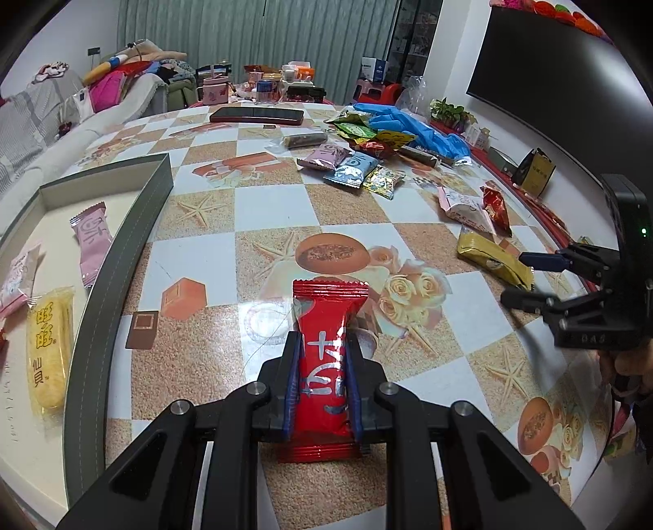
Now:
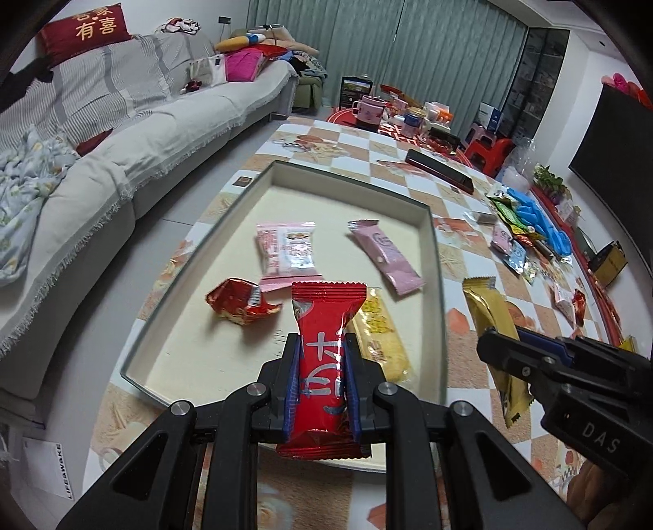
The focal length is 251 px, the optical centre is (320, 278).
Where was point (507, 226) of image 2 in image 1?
[348, 141]
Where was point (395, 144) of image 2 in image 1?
[208, 109]
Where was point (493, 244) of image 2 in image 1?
[304, 163]
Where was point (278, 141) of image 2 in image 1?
[78, 160]
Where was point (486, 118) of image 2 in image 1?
[370, 71]
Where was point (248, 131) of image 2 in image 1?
hidden
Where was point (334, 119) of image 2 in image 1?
hidden
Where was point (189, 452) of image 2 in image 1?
on the gripper
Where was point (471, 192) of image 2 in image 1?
[299, 123]
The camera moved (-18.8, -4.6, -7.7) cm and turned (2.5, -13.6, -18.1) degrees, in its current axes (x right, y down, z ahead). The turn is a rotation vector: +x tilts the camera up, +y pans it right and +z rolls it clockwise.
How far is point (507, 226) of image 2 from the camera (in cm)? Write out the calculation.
Same point in image 1: (348, 141)
Lens distortion: too large to triangulate
Estimated depth ~ 38.2 cm
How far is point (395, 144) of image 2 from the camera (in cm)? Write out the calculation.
Same point in image 1: (208, 109)
Lens distortion: too large to triangulate
Estimated depth ~ 50.1 cm
